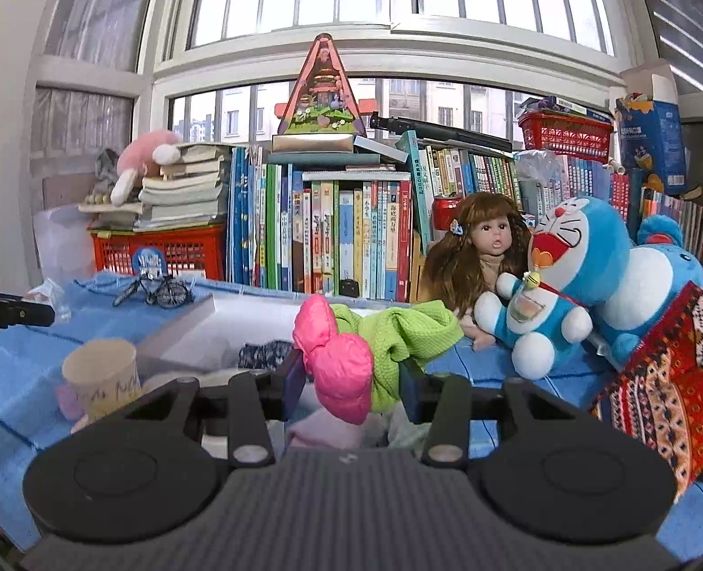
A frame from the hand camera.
Looking at this photo, what's the depth of the pink-and-green cloth toy @ (x=345, y=364)?
~12.5 cm
Tell me the distance from the camera to the surface at (x=593, y=285).
~31.7 cm
What is the true 3D distance from the surface at (x=502, y=377) to the pink-and-green cloth toy @ (x=345, y=364)?
~32.7 cm
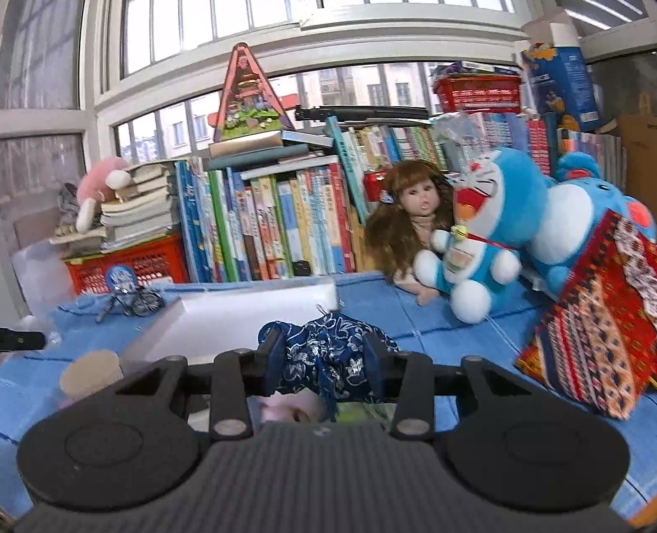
Looking at this photo, what's the depth of the bunched dark blue floral cloth @ (x=331, y=343)?
~13.0 cm
Tell me the distance from the camera to the blue cat plush @ (x=486, y=246).
~37.9 cm
What is the true 3D distance from the bunched dark blue floral cloth @ (x=331, y=343) to the blue cat plush @ (x=486, y=246)?
~33.0 cm
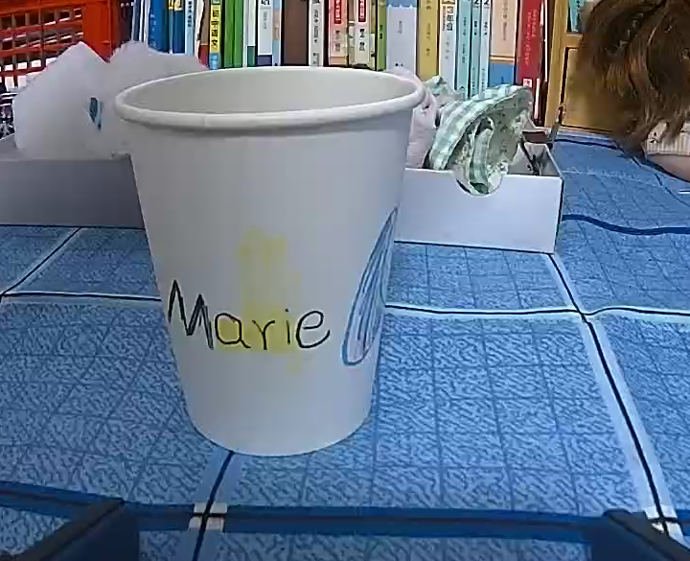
Looking at this photo, what's the depth of the surface at (x=232, y=192)?
~14.8 cm
Tell me the distance from the camera to the green checked cloth @ (x=478, y=137).
~32.8 cm
What is the true 3D distance from the green checked cloth @ (x=478, y=137) to the surface at (x=256, y=170)?
~20.6 cm
